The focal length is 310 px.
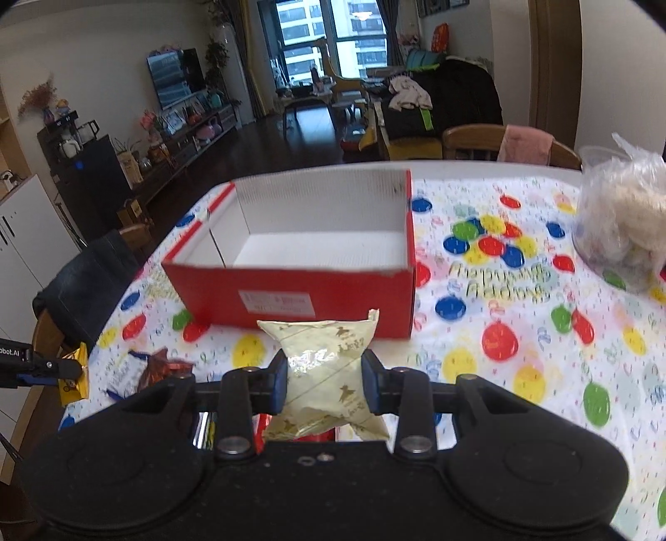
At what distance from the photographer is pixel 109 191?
1.89 m

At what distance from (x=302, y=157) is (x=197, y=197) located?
1031mm

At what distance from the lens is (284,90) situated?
315.6cm

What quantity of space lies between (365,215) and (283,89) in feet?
11.64

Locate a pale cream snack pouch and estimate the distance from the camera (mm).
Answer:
[323, 366], 131 mm

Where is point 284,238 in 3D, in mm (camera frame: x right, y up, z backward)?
(-71, 75, -510)

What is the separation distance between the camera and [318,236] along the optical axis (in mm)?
497

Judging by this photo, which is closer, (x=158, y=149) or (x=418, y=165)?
(x=418, y=165)

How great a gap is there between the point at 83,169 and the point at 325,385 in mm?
2437

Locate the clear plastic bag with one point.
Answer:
[620,221]

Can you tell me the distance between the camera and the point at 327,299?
0.30 meters

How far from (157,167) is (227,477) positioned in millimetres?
3109

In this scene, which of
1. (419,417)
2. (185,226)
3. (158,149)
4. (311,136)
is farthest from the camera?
(311,136)

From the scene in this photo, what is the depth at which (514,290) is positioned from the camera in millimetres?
350

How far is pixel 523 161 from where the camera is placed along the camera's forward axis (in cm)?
73.3

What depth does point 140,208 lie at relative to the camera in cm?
211.5

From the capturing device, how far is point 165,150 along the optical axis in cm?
263.9

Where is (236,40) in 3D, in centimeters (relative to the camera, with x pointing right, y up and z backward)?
(-138.2, 369.8, -349.1)

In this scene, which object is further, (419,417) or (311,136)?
(311,136)
